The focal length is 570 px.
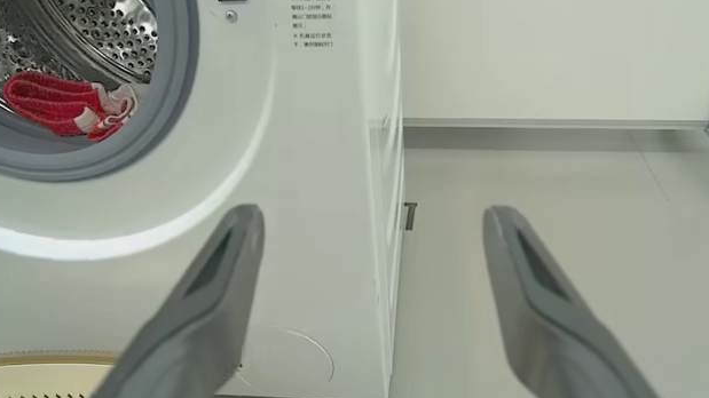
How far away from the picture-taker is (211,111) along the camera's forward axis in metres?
0.413

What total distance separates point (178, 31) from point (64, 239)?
0.230 metres

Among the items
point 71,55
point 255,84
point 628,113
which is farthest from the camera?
point 628,113

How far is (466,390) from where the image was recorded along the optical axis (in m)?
0.577

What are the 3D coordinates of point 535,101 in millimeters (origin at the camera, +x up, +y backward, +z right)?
(166, -952, 303)

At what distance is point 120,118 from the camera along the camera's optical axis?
1.536 feet

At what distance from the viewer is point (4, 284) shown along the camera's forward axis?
504 mm

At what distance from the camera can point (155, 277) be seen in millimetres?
482

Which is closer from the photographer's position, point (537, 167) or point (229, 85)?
point (229, 85)

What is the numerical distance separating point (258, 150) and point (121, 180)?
13.0cm

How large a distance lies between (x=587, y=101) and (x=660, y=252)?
30.0cm

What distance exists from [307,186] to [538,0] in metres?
0.629

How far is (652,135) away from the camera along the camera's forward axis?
1.063m

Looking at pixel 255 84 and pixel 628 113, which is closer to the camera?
pixel 255 84

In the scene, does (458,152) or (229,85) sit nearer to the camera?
(229,85)

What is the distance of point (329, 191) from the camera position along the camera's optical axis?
16.62 inches

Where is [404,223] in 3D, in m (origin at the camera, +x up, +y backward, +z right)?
(-0.037, -0.851, 0.073)

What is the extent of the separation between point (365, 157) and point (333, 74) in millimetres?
65

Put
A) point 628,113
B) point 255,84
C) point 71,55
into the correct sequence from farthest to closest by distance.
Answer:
point 628,113 > point 71,55 > point 255,84

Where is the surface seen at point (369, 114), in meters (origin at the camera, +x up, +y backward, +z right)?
(0.060, -0.399, 0.009)

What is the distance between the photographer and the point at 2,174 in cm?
46.2

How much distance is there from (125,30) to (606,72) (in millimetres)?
732

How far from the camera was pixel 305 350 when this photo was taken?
0.514 metres
